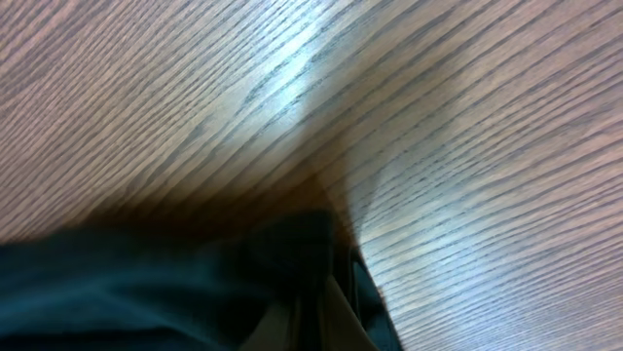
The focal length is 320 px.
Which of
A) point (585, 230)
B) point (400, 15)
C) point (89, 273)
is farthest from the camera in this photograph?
point (89, 273)

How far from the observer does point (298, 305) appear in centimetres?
7.1

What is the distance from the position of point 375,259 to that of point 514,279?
3.66 inches

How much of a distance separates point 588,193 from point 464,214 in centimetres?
6.9

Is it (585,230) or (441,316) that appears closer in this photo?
(585,230)

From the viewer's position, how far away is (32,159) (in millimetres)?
215

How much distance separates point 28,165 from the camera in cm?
21.7

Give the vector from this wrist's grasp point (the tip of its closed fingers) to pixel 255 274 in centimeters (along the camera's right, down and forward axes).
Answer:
(-3.3, 2.9, 10.5)

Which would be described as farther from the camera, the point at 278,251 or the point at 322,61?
the point at 278,251

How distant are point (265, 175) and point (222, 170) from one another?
28 mm

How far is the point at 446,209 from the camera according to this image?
0.20 metres

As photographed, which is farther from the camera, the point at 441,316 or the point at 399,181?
the point at 441,316

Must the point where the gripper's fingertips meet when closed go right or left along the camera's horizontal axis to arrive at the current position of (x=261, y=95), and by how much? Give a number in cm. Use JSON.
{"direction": "left", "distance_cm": 2.7}

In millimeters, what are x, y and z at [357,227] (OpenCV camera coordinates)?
(32, 35, 207)

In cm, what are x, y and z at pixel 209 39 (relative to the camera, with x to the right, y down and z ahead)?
(-5.5, -7.5, 17.5)

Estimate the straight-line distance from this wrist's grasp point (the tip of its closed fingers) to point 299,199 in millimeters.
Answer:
112

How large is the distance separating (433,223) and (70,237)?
0.26 meters

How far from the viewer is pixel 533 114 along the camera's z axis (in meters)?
0.17

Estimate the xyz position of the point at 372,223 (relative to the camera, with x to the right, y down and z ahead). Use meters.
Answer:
(0.041, 0.032, 0.205)

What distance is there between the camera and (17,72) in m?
0.19

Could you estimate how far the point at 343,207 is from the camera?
0.20 metres

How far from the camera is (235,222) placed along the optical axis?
0.22 meters

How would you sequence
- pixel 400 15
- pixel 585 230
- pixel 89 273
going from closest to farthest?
pixel 400 15, pixel 585 230, pixel 89 273

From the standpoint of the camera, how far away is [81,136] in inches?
8.08

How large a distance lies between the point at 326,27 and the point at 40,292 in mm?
273

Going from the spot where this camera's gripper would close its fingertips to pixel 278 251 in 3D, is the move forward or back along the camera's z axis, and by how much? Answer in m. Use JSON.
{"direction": "forward", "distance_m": 0.104}

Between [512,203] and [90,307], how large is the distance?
0.992 feet
